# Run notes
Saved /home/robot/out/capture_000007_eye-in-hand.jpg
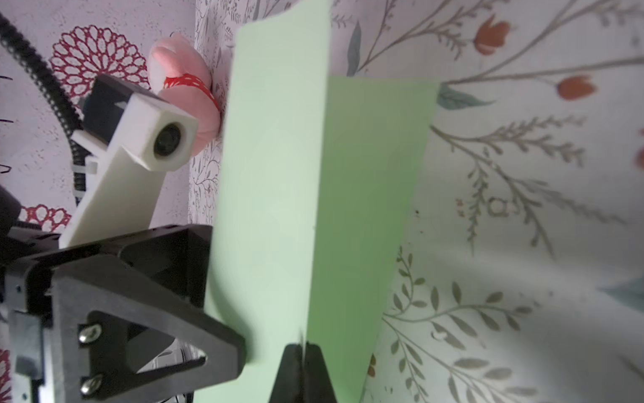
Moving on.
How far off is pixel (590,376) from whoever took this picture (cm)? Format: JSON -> {"answer_cm": 7.8}
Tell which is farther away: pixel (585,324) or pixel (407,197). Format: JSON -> {"answer": "pixel (407,197)"}
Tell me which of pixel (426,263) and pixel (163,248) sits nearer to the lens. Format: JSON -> {"answer": "pixel (426,263)"}
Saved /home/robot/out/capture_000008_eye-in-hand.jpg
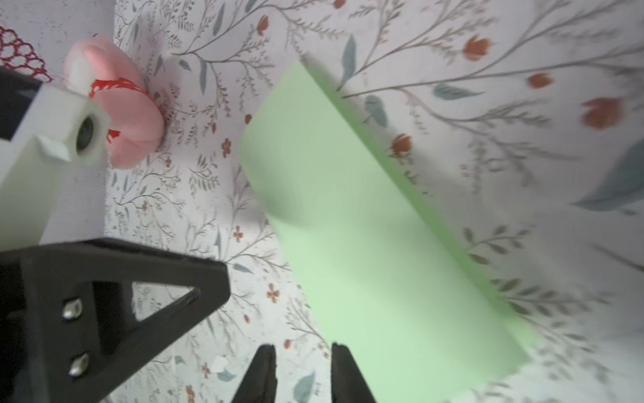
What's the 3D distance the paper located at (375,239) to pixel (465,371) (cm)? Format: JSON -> {"answer_cm": 6.8}
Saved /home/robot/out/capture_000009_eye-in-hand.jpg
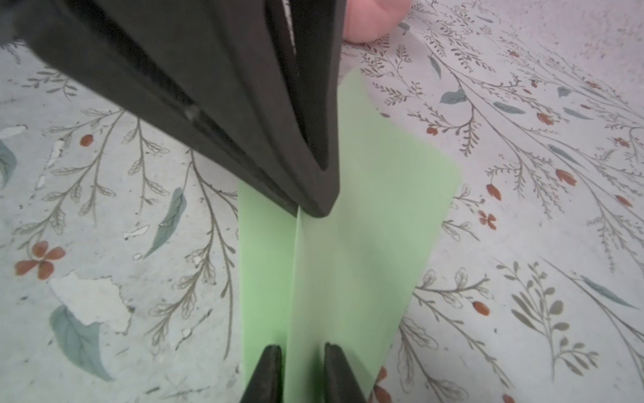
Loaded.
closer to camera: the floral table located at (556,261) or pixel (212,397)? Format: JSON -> {"answer": "pixel (212,397)"}
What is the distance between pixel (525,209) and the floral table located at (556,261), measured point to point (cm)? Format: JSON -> {"answer_cm": 3.3}
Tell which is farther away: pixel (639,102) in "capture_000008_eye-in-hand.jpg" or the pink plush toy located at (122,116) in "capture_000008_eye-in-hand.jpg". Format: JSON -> {"answer": "pink plush toy located at (122,116) in \"capture_000008_eye-in-hand.jpg\""}
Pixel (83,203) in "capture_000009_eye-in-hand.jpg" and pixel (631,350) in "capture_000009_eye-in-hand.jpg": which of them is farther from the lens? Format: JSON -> {"answer": "pixel (631,350) in \"capture_000009_eye-in-hand.jpg\""}
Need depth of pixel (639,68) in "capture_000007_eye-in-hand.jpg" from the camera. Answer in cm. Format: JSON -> {"answer_cm": 7.2}
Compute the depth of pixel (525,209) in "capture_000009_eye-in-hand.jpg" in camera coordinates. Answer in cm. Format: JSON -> {"answer_cm": 18.5}
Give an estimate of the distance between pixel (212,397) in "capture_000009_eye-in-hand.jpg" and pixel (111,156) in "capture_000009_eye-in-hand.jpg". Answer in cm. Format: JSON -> {"answer_cm": 11.4}
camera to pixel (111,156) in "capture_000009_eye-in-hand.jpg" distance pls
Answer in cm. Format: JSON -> {"answer_cm": 13.3}
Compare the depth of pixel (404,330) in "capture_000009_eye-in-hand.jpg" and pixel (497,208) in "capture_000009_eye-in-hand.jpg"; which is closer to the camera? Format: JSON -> {"answer": "pixel (404,330) in \"capture_000009_eye-in-hand.jpg\""}
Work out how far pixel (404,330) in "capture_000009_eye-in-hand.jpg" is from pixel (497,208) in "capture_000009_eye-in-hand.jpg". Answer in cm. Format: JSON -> {"answer_cm": 10.5}
